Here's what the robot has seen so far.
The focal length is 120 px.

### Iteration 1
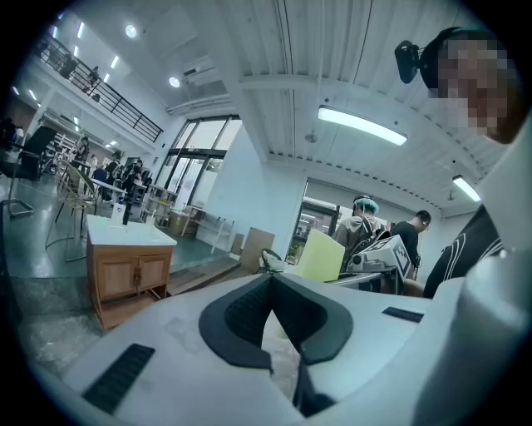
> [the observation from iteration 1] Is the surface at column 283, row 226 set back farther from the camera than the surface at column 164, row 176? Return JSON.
{"estimate": false}

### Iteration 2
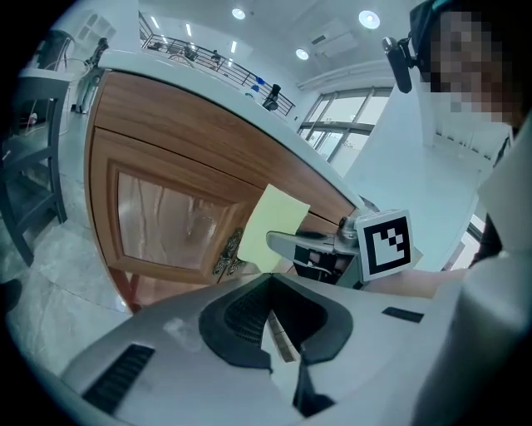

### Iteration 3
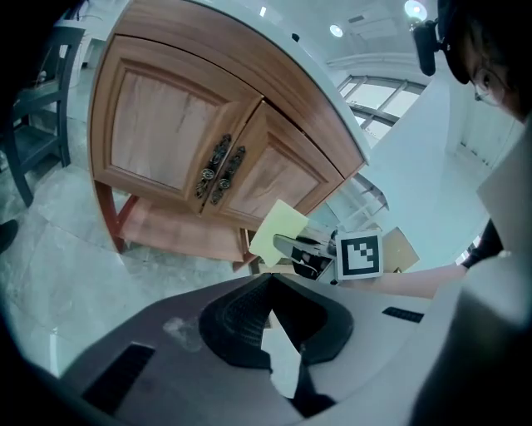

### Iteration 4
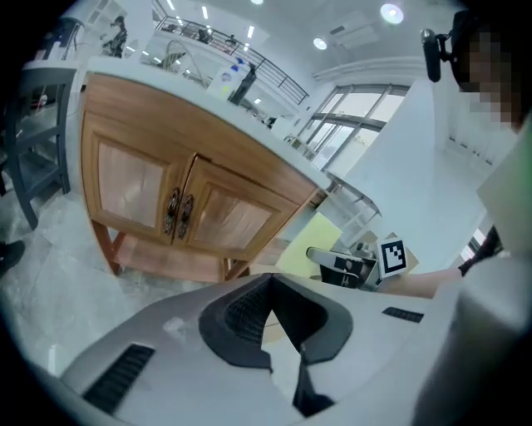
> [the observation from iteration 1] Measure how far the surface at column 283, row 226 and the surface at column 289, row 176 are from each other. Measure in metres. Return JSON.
{"estimate_m": 1.17}
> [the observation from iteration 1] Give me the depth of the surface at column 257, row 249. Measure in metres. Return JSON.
{"estimate_m": 2.65}
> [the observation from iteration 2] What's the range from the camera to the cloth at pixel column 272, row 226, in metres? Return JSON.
{"estimate_m": 0.20}
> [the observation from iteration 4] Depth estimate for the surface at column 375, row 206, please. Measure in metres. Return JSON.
{"estimate_m": 1.30}
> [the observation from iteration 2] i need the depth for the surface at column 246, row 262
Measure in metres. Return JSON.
{"estimate_m": 0.28}
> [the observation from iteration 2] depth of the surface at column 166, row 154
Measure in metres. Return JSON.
{"estimate_m": 0.12}
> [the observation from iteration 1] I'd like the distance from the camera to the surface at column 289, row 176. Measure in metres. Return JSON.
{"estimate_m": 2.88}
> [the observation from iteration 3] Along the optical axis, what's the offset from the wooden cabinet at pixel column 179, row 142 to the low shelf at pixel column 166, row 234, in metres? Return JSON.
{"estimate_m": 0.24}
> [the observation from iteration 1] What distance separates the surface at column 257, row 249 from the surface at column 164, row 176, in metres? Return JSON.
{"estimate_m": 4.76}
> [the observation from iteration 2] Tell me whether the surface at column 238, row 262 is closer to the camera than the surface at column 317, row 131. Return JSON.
{"estimate": true}
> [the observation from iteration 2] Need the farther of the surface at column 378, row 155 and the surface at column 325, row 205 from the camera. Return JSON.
{"estimate": "surface at column 378, row 155"}
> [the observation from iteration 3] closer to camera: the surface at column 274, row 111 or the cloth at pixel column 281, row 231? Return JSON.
{"estimate": "surface at column 274, row 111"}
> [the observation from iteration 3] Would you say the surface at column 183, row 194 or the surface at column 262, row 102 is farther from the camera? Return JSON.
{"estimate": "surface at column 183, row 194"}
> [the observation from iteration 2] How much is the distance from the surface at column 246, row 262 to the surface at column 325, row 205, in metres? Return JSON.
{"estimate_m": 0.23}
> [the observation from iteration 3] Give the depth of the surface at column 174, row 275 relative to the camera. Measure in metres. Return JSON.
{"estimate_m": 0.44}
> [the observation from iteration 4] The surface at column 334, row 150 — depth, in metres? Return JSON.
{"estimate_m": 3.07}
